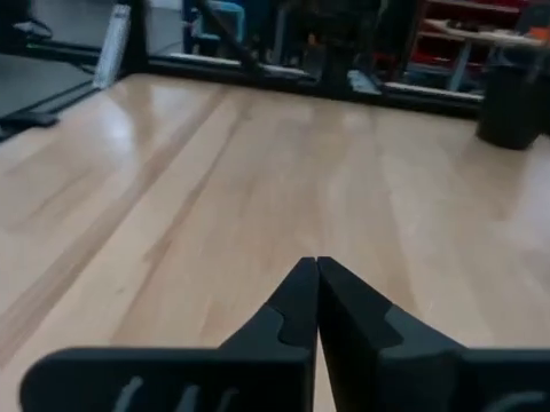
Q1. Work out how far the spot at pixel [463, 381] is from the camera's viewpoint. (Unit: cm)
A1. Approx. 3.6cm.

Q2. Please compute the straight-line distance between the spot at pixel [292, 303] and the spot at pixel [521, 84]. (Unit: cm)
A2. Approx. 53.7cm.

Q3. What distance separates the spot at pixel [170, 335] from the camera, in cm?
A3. Approx. 22.1cm.

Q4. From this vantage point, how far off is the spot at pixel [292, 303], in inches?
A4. Approx. 2.9in.

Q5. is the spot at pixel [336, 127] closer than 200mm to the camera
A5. Nope.

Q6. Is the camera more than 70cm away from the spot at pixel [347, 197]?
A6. Nope.

